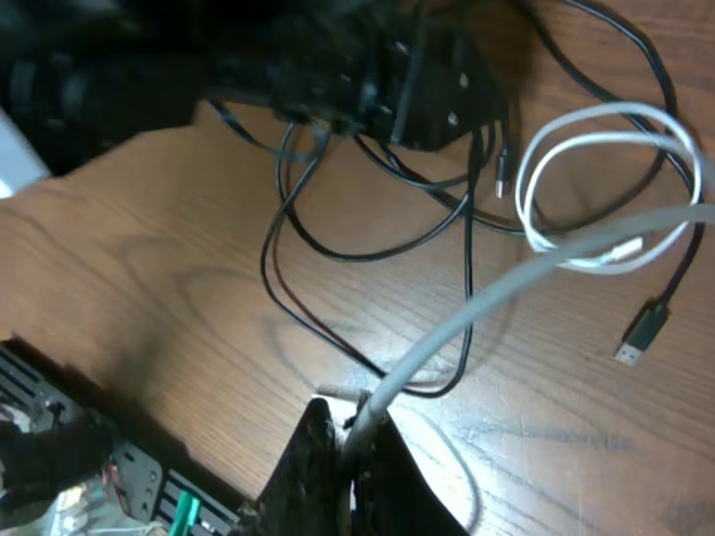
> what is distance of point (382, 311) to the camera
~396 millimetres.
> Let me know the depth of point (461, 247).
~371 millimetres.
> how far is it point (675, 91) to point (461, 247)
~168 millimetres.
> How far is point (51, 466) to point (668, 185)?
~542 millimetres.
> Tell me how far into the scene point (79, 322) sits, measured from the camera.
~543 millimetres.
